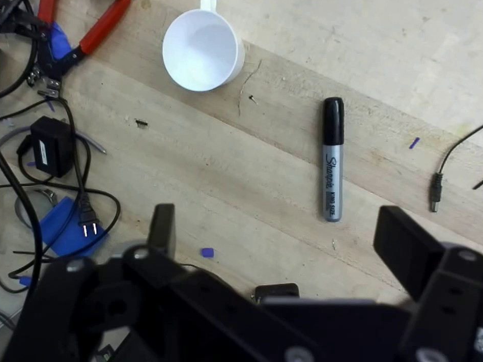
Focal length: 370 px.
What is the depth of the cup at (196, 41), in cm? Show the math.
Real span ≈ 7.4 cm
Opposite edges: (181, 14), (220, 85)
Span in pixels = sqrt((220 - 181)^2 + (85 - 14)^2) = 81 px
Depth = focal length * real span / span in pixels = 370 * 7.4 / 81 = 33.8 cm
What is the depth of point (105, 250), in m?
0.526
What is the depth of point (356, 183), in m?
0.423
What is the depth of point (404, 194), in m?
0.415
